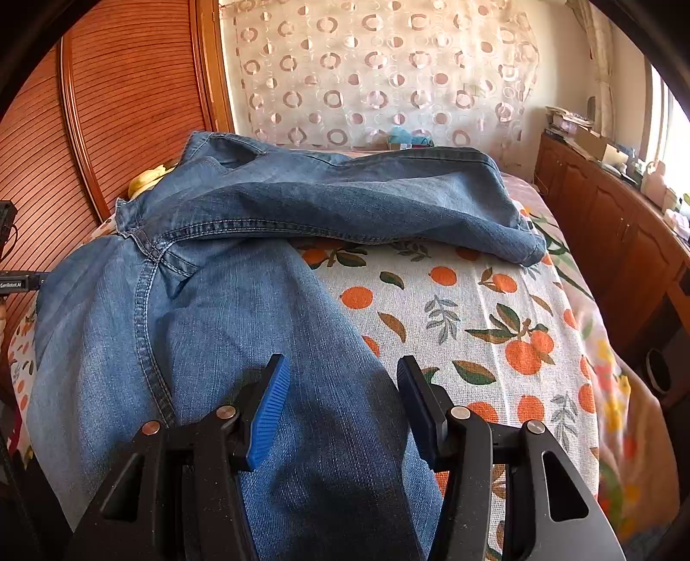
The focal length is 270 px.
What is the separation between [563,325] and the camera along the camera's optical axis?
14.7 cm

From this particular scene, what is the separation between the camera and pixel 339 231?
0.627ft

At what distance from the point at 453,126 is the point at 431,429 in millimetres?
2016

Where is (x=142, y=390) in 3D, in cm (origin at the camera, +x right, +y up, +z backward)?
(-11.7, -5.5, -11.8)

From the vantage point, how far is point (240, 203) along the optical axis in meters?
0.180

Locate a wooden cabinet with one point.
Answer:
[613, 233]

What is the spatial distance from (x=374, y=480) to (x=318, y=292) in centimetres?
11.0

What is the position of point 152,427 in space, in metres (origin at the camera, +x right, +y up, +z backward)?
(-0.062, -0.042, -0.063)

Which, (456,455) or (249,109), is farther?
(249,109)

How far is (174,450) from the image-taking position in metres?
0.060

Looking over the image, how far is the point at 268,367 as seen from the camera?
0.106 m

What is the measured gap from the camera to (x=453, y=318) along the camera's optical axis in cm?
16.0

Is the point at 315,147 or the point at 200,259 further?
the point at 315,147

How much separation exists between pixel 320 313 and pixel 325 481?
9.0cm

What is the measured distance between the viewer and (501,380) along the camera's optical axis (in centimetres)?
12.7

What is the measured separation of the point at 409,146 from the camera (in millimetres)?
1557

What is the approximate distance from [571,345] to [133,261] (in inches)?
12.84

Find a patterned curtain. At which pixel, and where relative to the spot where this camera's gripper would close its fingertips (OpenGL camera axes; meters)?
(380,74), offset (0.251, 1.544, -1.213)

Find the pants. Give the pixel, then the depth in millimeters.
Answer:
[268,302], 159 millimeters

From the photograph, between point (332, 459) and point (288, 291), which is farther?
point (288, 291)
